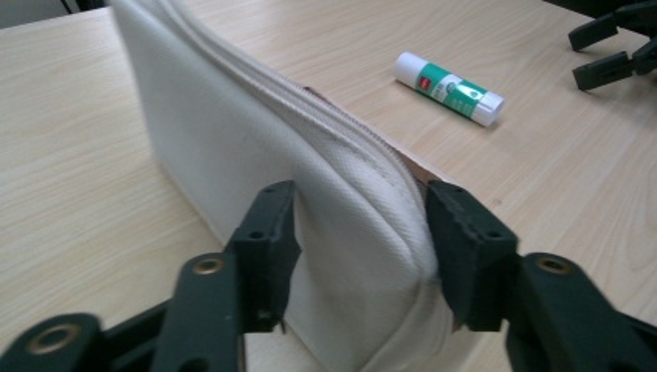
Is pixel (96, 99) or pixel (460, 67) the nearer one?
(a) pixel (96, 99) (b) pixel (460, 67)
a
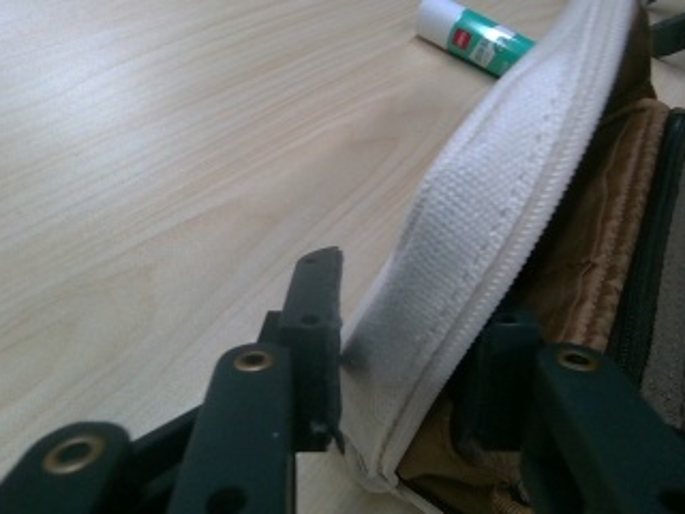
Is pixel (200, 200) or pixel (31, 28) the nearer one?
(a) pixel (200, 200) (b) pixel (31, 28)
a
